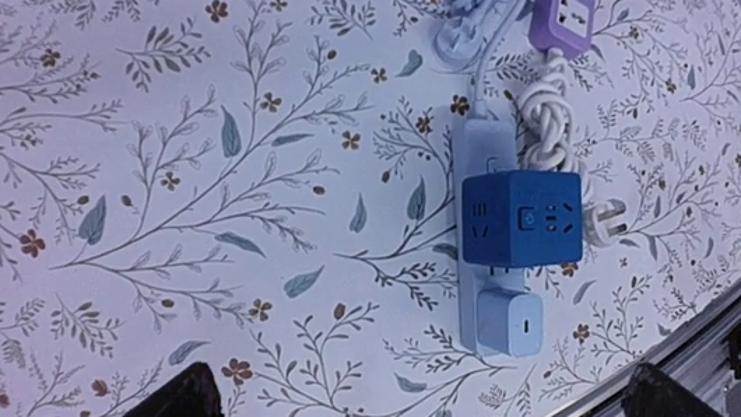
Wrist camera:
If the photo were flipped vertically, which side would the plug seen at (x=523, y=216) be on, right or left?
Right.
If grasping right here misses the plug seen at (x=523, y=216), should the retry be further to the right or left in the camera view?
Right.
